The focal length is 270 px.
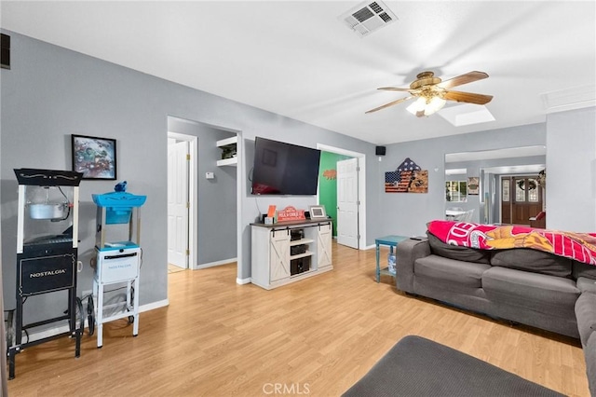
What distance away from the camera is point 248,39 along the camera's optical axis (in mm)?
2258

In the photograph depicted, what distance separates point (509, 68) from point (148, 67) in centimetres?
365

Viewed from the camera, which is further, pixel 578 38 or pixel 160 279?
pixel 160 279

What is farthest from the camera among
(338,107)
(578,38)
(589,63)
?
(338,107)

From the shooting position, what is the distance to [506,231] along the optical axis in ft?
9.65

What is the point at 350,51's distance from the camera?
2.44 meters

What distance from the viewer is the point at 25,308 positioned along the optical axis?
222cm

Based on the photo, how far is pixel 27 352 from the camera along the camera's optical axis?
2133 millimetres

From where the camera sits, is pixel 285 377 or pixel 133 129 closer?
pixel 285 377

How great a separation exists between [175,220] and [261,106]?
8.30 feet

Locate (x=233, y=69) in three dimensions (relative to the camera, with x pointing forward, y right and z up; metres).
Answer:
(2.78, -0.66, 1.32)

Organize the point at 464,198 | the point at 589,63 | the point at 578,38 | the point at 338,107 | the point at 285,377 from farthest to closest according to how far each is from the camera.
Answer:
the point at 464,198, the point at 338,107, the point at 589,63, the point at 578,38, the point at 285,377

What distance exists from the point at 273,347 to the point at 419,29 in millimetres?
2793

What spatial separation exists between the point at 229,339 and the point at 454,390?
5.96 ft

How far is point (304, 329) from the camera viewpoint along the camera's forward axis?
253 centimetres

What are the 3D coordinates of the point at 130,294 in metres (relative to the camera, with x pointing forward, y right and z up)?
(2.63, -1.63, -0.94)

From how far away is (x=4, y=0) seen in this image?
182 cm

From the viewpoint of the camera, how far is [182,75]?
114 inches

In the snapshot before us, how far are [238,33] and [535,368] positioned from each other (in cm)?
338

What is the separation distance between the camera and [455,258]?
10.5 ft

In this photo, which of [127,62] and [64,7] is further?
[127,62]

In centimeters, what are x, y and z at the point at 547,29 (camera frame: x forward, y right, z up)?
(208, 192, 130)

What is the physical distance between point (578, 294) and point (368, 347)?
1803mm
